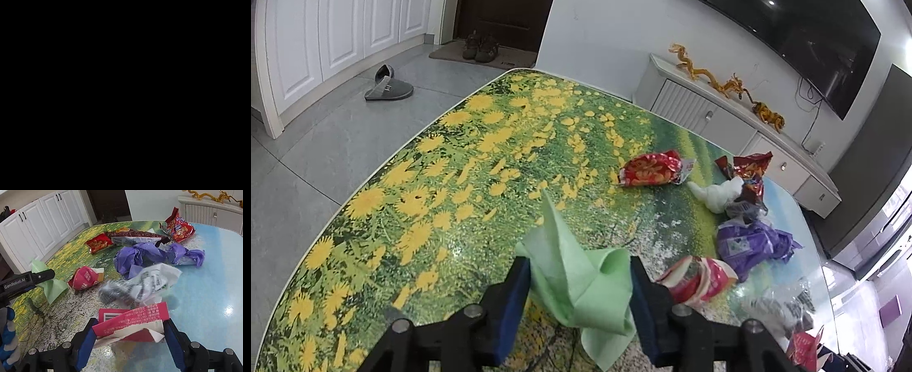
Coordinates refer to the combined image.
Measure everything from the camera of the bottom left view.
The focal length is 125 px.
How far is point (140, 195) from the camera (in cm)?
111.2
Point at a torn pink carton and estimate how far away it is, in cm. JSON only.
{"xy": [133, 320], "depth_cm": 10.1}
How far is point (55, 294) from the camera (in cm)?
20.7
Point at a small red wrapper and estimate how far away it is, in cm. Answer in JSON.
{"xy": [99, 245], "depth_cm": 27.6}
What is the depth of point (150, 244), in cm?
18.1
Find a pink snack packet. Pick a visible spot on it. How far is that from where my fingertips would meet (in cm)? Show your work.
Where the fingertips would meet: at (131, 323), depth ≈ 12.9 cm
Pink snack packet: at (86, 279), depth ≈ 19.6 cm
Forward = object depth - fingertip depth = 19.6 - 12.9 = 6.7 cm
Right of the fingertips ≈ -7.4 cm
Down from the fingertips ≈ -5.2 cm
Distance = √(forward² + right² + down²) = √(6.7² + (-7.4)² + (-5.2)²) = 11.3 cm
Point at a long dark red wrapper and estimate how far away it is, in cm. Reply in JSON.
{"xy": [134, 237], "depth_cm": 19.5}
